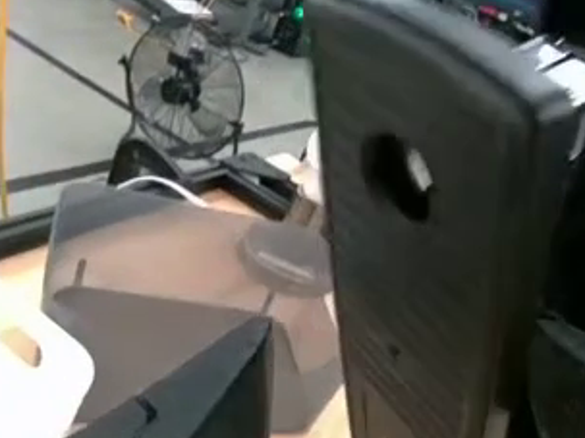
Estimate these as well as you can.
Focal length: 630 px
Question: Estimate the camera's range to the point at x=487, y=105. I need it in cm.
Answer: Roughly 6.1 centimeters.

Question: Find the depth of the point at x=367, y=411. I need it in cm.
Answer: Roughly 12.1 centimeters.

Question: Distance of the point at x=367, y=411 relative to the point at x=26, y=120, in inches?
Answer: Roughly 106.4 inches.

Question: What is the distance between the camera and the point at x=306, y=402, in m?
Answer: Roughly 0.388 meters.

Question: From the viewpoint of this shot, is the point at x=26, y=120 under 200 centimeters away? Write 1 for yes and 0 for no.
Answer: 0

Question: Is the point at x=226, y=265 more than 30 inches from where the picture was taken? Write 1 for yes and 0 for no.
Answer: 0

